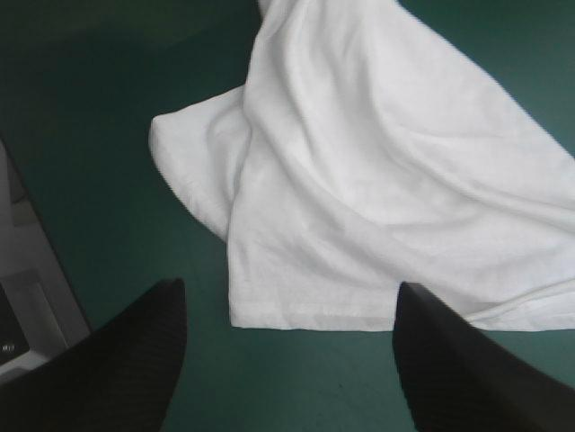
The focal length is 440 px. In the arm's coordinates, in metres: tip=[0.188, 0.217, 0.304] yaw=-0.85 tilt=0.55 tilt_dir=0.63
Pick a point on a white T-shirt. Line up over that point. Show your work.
White T-shirt: at (370, 164)
Where the gripper would land: (270, 290)
Gap right in the picture ≈ 0.076 m
Gap up in the picture ≈ 0.099 m
Picture right, in the arm's axes = (cos(yaw), sin(yaw)) = (cos(-0.85), sin(-0.85)) = (0.660, -0.751)
Picture up, in the arm's axes = (-sin(yaw), cos(yaw)) = (0.751, 0.660)
Move = gap right × picture right + gap up × picture up = 0.076 × (0.660, -0.751) + 0.099 × (0.751, 0.660) = (0.125, 0.008) m
New position = tip + move = (0.188, 0.217) + (0.125, 0.008) = (0.313, 0.225) m
Distance to move = √(0.125² + 0.008²) = 0.125 m
Lined up to begin with (within 0.02 m)? 0.125 ≥ 0.02, so no
